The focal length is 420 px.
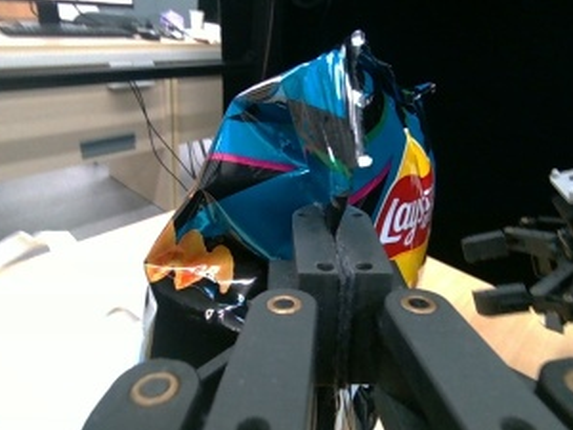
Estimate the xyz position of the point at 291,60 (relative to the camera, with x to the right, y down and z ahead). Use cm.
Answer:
(1.8, -56.9, 152.4)

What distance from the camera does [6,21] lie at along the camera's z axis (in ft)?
4.892

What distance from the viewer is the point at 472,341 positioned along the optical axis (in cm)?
6.2

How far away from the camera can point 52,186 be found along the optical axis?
78.97 inches

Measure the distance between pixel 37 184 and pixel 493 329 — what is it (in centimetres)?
211.7

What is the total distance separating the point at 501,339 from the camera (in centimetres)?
48.8

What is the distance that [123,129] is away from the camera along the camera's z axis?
155.7cm

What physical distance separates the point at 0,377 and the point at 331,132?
1.260 feet

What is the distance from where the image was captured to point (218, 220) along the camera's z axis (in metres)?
0.131

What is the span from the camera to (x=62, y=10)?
1.611 m

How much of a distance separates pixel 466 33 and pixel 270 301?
3.966ft

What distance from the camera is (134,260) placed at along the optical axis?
429 mm

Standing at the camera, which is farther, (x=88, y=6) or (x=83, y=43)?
(x=88, y=6)

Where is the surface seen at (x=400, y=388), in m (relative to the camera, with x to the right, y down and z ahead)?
(0.019, 0.030, 0.071)

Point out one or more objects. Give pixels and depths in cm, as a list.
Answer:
- bag [310,176]: 11.9 cm

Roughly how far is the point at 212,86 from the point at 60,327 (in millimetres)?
1533

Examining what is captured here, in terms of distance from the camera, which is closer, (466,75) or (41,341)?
(41,341)

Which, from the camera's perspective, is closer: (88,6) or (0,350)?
(0,350)
